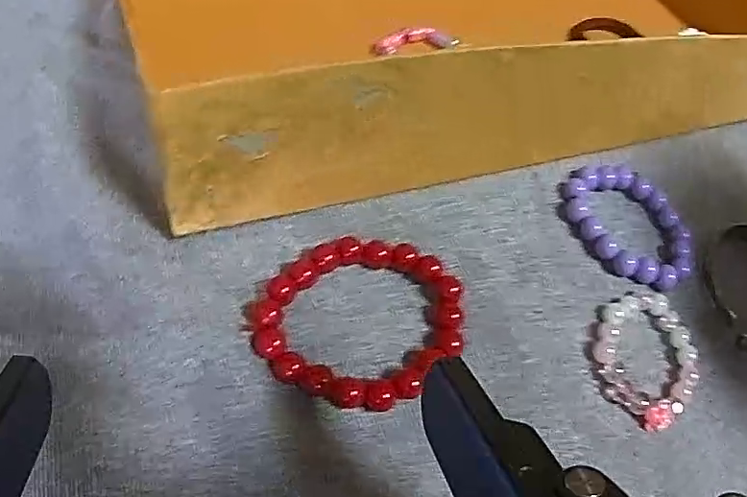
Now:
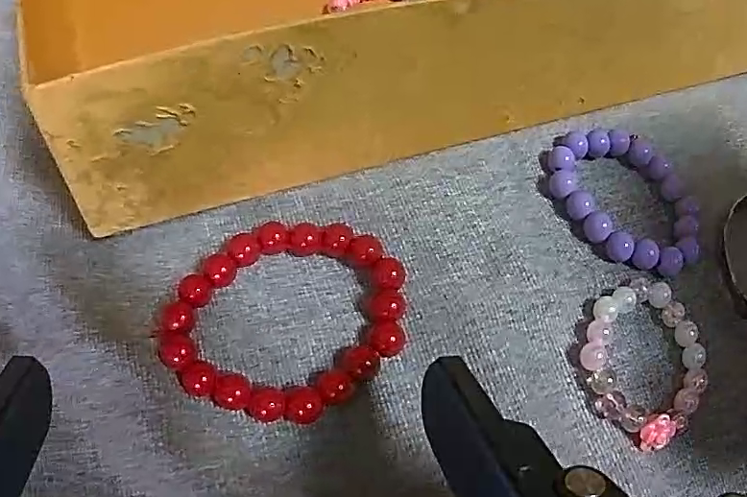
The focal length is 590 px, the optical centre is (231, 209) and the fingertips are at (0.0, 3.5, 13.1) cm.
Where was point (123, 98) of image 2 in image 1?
[230, 109]
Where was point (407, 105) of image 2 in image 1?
[453, 136]
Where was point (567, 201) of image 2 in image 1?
[581, 224]
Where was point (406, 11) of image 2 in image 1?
[462, 57]
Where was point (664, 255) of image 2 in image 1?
[662, 272]
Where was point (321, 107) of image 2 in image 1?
[386, 133]
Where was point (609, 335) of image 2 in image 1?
[617, 335]
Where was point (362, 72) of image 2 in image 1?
[424, 105]
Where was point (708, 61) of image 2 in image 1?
[701, 112]
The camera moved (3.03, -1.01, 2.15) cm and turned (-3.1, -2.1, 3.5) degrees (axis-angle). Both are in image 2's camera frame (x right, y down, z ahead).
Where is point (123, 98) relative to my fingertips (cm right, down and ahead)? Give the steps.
Same point in image 1: (230, 109)
Lens distortion: small
With the camera's turn undone = (230, 109) rotated by (3.1, 2.1, -3.5) degrees = (245, 75)
Shift in x = 245 - 123 = 122 px
Pixels from centre = 245 - 231 = 14 px
Depth = (focal length * move right - pixels from centre * move ahead) / shift = (590 * 3.03 - 14 * 2.15) / 122 = (1787.7 - 30.1) / 122 = 1757.6 / 122 = 14.4 cm
Right of the camera = (x - centre x) * depth / focal length = (123 - 231) * 14.4 / 590 = -2.6 cm
Down from the camera = (y - centre y) * depth / focal length = (98 - 209) * 14.4 / 590 = -2.7 cm
From the fingertips = (right, down, depth) - fingertips = (-2.6, -2.7, 14.4) - (0.0, 3.5, 13.1) = (-2.6, -6.2, 1.3) cm
Between the fingers? no
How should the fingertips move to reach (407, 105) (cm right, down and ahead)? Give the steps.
Same point in image 1: (453, 136)
Lens distortion: too large to triangulate
Depth by eye: about 16.3 cm
Right of the camera: about 5.1 cm
Down from the camera: about -3.0 cm
From the fingertips = (right, down, depth) - fingertips = (5.1, -3.0, 16.3) - (0.0, 3.5, 13.1) = (5.1, -6.5, 3.2) cm
Between the fingers? no
